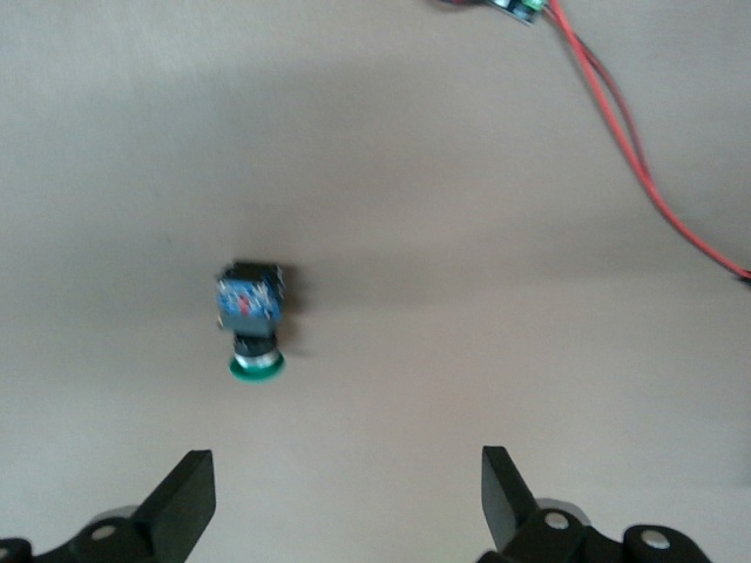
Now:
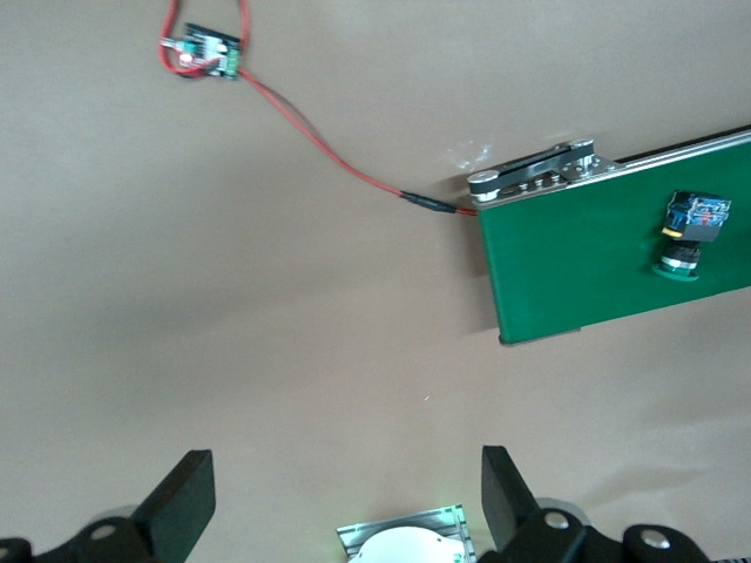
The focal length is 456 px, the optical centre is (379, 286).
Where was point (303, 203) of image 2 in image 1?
[565, 257]
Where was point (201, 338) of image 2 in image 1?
[330, 409]
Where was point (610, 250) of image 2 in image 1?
out of view
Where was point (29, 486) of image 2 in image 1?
[69, 515]
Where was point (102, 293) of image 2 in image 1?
[203, 324]
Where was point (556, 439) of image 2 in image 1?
out of view
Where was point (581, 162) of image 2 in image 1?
out of view
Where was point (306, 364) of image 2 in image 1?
[473, 471]
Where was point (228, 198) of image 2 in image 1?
[440, 226]
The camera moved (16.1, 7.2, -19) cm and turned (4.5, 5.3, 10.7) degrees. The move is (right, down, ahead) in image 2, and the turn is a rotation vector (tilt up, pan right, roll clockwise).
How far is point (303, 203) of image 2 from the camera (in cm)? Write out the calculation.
In image 1: (565, 257)
Lens distortion: small
Corrected for the turn = (565, 257) rotated by (-4.5, -5.3, -10.7) degrees = (512, 264)
Shift in x = 512 - 303 = 209 px
Pixels from centre = 512 - 379 = 133 px
Depth = (focal length * move right - pixels from centre * move ahead) / shift = (456 * 16.1 - 133 * (-19)) / 209 = (7341.6 - (-2527)) / 209 = 9868.6 / 209 = 47.2 cm
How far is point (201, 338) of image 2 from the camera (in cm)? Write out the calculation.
In image 1: (330, 409)
Lens distortion: small
Corrected for the turn = (330, 409) rotated by (-4.5, -5.3, -10.7) degrees = (313, 461)
Shift in y = 461 - 338 = 123 px
Pixels from centre = 461 - 286 = 175 px
Depth = (focal length * move down - pixels from centre * move ahead) / shift = (456 * 7.2 - 175 * (-19)) / 123 = (3283.2 - (-3325)) / 123 = 6608.2 / 123 = 53.7 cm
